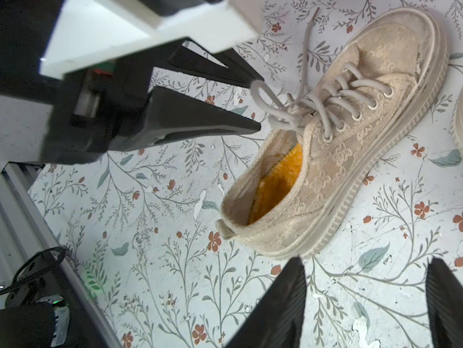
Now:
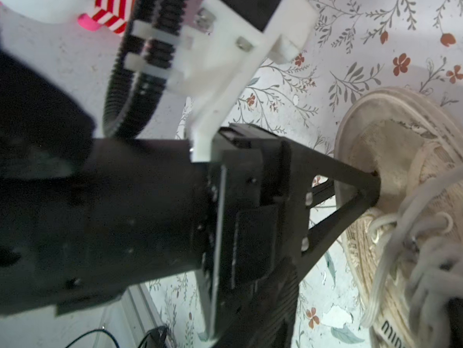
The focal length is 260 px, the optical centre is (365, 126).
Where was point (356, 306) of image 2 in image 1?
hidden
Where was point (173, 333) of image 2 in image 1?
[74, 253]
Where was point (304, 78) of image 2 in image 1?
[278, 42]
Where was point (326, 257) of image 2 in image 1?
hidden
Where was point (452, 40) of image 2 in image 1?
hidden
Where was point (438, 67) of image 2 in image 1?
hidden
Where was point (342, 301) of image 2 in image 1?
hidden
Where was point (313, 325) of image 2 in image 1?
hidden
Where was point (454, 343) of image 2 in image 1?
on the gripper
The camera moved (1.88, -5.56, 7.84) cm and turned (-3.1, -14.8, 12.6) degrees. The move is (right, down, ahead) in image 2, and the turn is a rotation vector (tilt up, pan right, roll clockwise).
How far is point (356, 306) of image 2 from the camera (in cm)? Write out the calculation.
In image 1: hidden, so can't triangulate
Depth ≈ 19.9 cm
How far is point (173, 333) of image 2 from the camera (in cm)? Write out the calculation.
In image 1: (74, 253)
Lens distortion: small, but non-square pixels can throw off triangulation
Depth ≈ 34.2 cm
